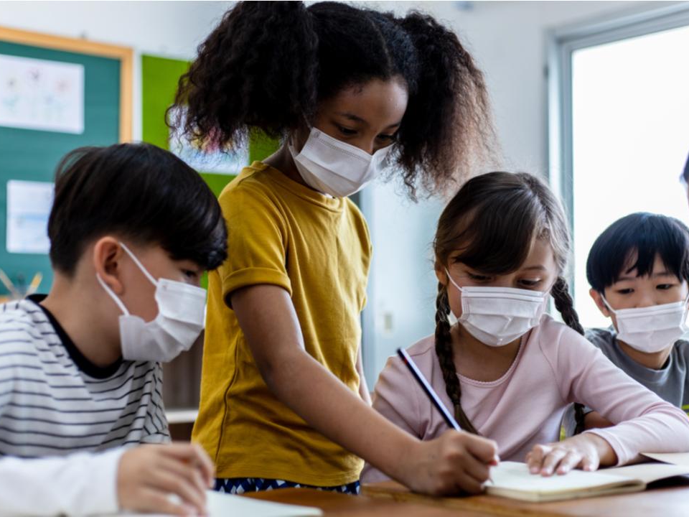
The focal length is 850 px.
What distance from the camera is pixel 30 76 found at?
121 inches

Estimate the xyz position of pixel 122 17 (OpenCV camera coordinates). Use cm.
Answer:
(-84, -91, 321)

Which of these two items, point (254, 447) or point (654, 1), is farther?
point (654, 1)

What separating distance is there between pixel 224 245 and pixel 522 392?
53 centimetres

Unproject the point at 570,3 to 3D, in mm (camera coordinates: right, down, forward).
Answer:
(904, -1016, 3377)

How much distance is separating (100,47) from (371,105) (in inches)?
89.1

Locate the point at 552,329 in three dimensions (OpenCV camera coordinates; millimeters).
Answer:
(338, 116, 1378)

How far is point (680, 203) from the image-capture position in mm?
3075

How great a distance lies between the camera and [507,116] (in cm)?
348

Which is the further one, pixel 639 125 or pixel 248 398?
pixel 639 125

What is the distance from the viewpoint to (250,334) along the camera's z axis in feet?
3.56

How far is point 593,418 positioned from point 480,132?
1.75 ft

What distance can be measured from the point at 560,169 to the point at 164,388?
71.4 inches

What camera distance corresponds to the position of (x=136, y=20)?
3.23 metres

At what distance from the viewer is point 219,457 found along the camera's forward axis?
1.17 m

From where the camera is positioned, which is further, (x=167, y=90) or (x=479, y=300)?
(x=167, y=90)

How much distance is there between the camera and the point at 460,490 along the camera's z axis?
0.90 metres

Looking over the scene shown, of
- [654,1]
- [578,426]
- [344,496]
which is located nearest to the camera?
[344,496]

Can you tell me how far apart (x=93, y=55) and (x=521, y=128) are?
67.4 inches

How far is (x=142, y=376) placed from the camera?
108 centimetres

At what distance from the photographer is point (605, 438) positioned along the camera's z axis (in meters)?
1.09

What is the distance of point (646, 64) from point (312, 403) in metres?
2.70

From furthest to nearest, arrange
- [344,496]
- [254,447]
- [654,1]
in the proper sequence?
1. [654,1]
2. [254,447]
3. [344,496]
